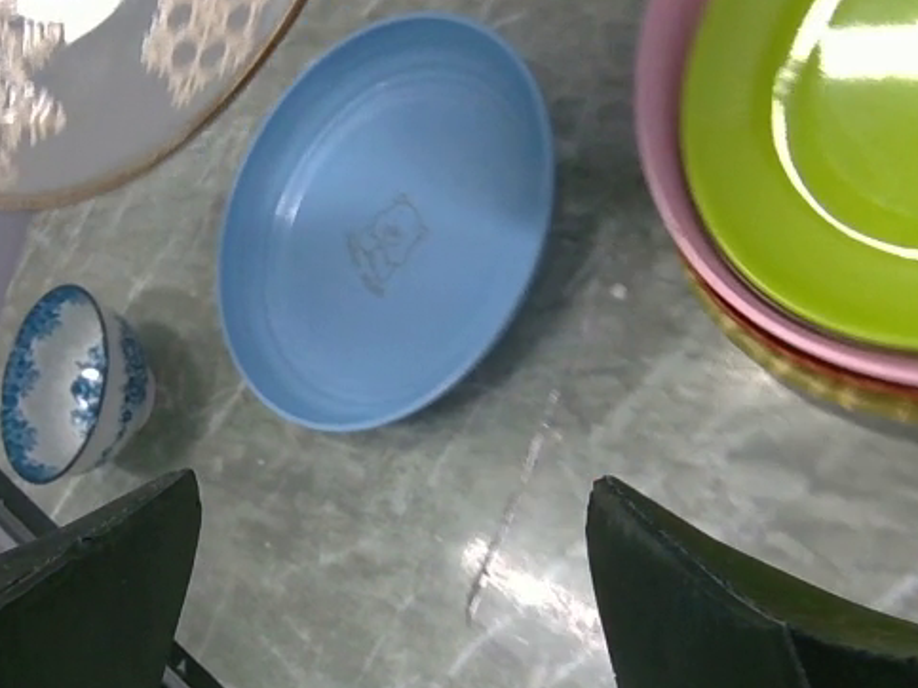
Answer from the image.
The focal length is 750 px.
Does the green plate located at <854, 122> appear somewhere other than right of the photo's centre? No
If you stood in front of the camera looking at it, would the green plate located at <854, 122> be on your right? No
